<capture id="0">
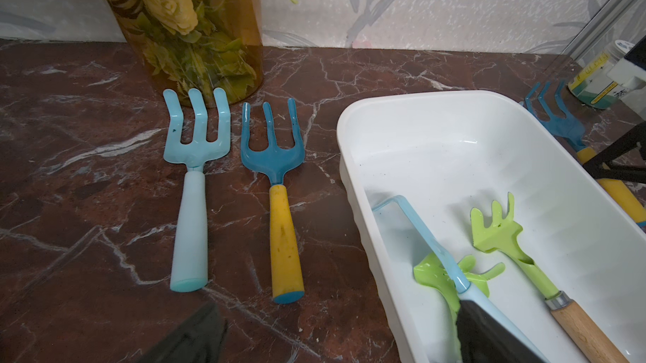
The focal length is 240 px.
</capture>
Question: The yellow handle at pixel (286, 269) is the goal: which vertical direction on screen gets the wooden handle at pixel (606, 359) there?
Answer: up

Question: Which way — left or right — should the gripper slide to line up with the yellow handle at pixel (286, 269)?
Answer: left

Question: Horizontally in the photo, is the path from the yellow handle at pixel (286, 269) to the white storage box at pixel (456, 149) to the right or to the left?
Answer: right

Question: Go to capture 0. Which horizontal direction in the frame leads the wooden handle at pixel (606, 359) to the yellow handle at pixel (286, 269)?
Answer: left

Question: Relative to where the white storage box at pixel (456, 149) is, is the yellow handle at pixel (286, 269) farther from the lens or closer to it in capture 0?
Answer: closer

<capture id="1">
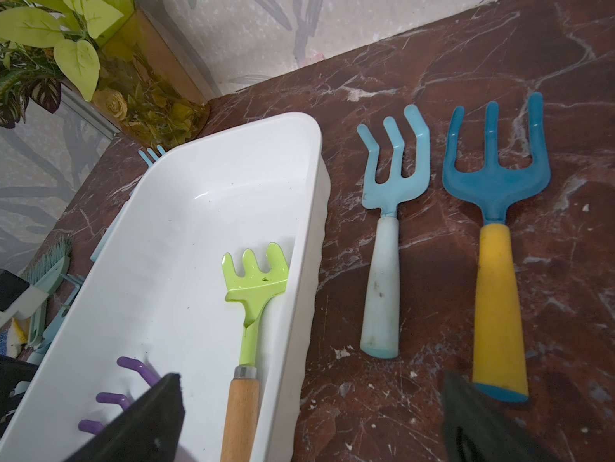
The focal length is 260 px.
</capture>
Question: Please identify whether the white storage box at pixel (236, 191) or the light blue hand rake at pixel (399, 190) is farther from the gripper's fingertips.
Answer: white storage box

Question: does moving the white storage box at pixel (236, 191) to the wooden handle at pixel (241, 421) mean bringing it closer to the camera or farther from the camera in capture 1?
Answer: closer

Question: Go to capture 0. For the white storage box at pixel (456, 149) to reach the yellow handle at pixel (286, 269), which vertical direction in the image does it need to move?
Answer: down

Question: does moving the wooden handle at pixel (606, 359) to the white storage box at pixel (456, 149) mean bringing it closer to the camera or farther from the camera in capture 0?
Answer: farther

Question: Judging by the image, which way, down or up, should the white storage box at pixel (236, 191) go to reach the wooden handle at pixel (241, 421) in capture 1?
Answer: down

